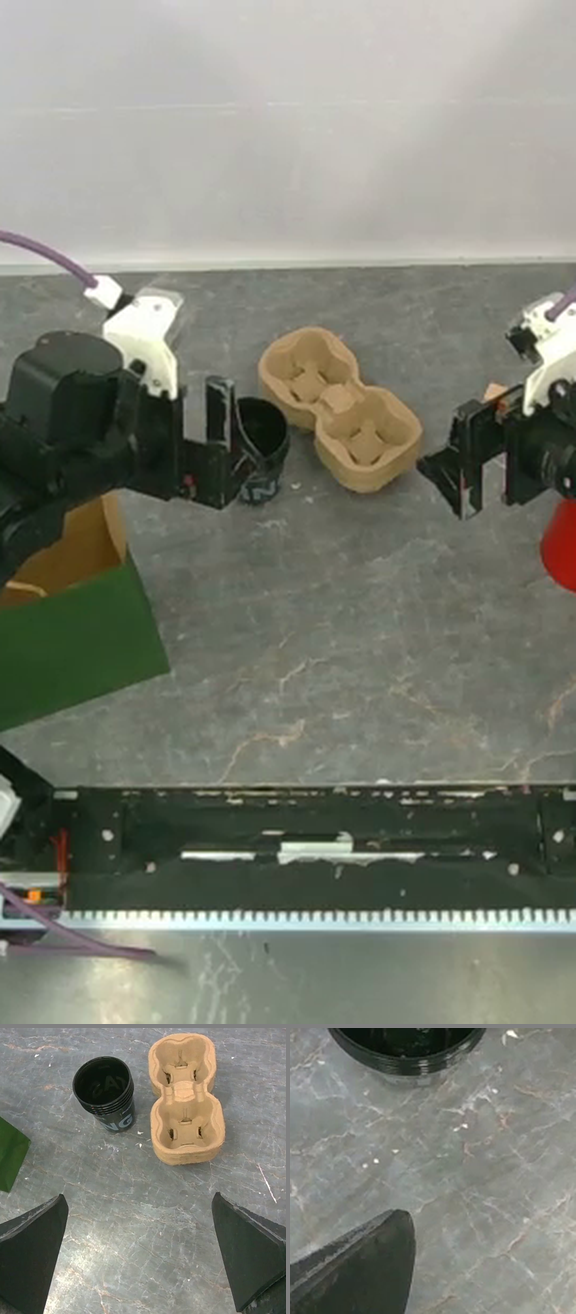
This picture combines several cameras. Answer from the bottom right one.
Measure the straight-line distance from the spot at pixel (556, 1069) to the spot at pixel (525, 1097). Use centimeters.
3 cm
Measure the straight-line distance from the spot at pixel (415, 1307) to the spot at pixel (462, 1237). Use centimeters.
5 cm
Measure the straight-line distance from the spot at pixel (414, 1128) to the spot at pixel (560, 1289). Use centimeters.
14 cm
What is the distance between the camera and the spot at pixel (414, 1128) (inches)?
17 in
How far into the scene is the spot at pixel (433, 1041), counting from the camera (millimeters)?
407 mm
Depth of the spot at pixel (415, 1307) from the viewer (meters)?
0.42 m
